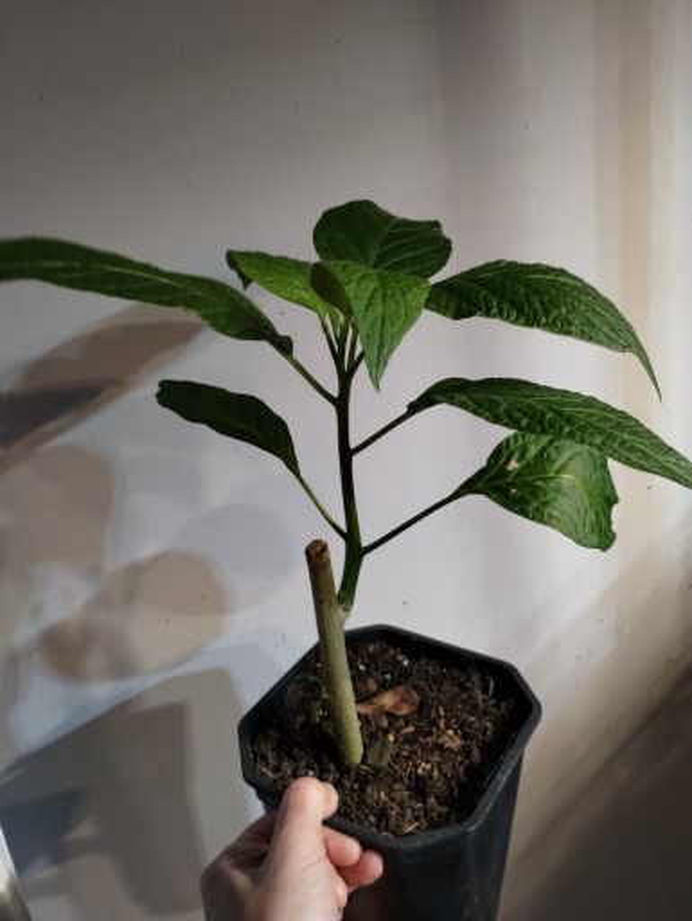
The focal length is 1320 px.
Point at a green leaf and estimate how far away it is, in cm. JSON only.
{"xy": [538, 304], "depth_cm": 47.2}
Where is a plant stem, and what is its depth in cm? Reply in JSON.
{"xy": [347, 497], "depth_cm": 52.7}
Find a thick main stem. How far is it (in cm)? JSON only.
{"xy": [335, 653], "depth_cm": 54.5}
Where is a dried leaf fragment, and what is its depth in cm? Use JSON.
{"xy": [390, 702], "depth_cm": 59.7}
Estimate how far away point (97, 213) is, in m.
0.56
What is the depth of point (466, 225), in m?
0.68
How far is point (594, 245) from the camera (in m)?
0.74
